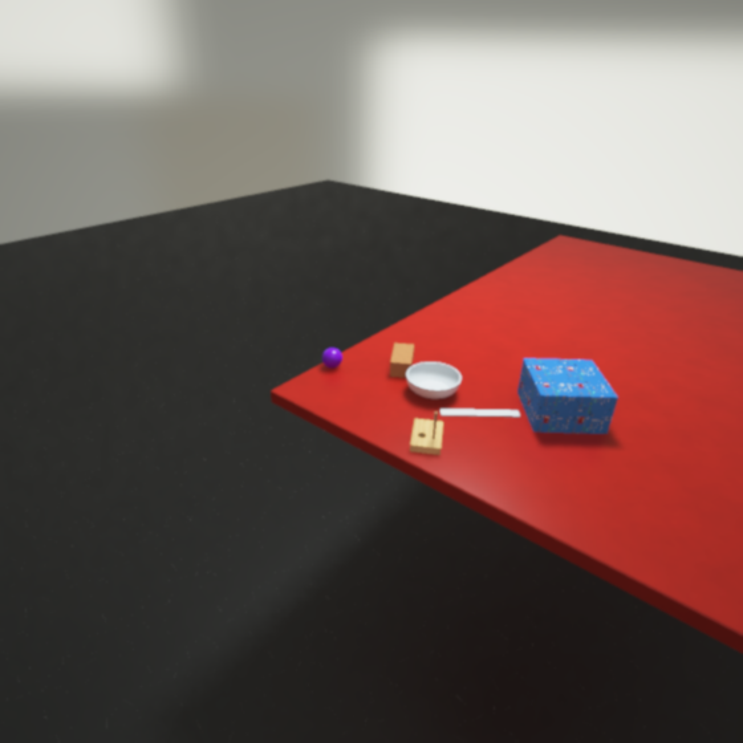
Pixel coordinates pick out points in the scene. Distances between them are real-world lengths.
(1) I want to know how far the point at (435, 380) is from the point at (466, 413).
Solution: 12.3 cm
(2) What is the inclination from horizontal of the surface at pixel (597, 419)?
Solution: 90°
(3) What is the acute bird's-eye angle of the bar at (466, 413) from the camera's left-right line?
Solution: 0°
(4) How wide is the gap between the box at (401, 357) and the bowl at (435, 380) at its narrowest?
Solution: 1.0 cm
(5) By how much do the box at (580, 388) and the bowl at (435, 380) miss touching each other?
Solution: 11.8 cm
